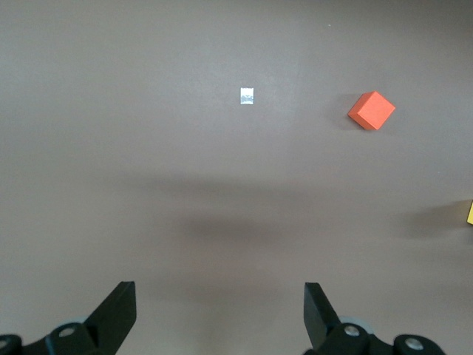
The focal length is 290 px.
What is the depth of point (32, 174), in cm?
56.7
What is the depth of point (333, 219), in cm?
58.6
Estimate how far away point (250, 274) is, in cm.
60.7
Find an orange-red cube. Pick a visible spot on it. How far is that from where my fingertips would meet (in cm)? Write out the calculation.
Where the fingertips would meet: at (220, 289), depth ≈ 16.4 cm
Orange-red cube: at (372, 110), depth ≈ 50.1 cm
Ahead = object depth - fingertip depth = 50.1 - 16.4 = 33.7 cm
Right of the fingertips ≈ 24.5 cm
Down from the fingertips ≈ -18.6 cm
Distance = sqrt(ahead^2 + right^2 + down^2) = sqrt(33.7^2 + 24.5^2 + (-18.6)^2) = 45.6 cm
